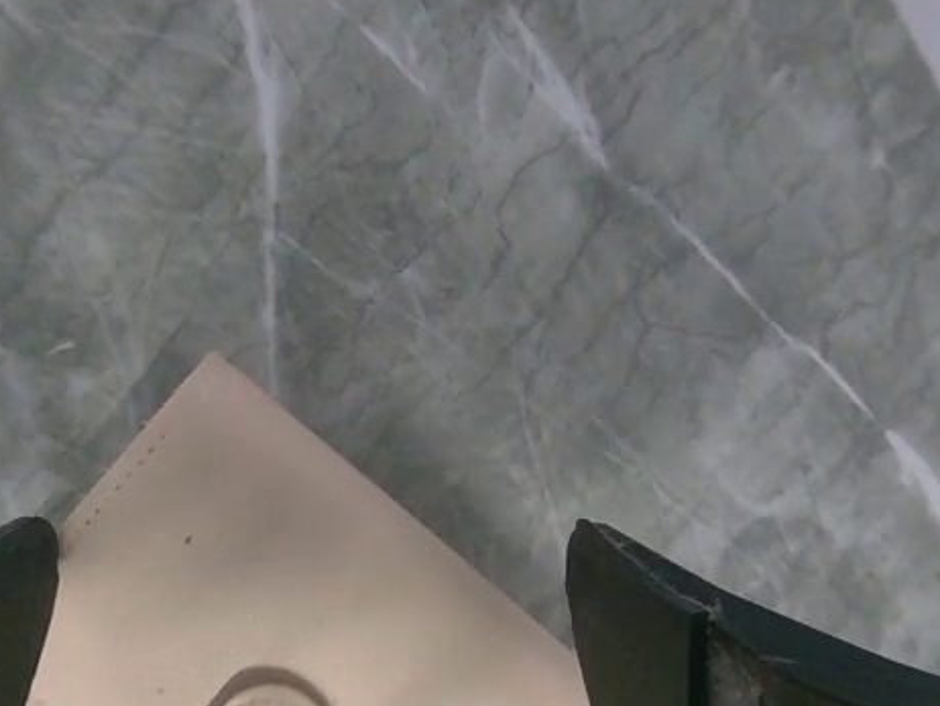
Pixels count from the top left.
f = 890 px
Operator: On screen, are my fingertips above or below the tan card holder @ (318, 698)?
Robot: above
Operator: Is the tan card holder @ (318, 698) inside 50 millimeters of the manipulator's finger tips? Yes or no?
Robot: yes
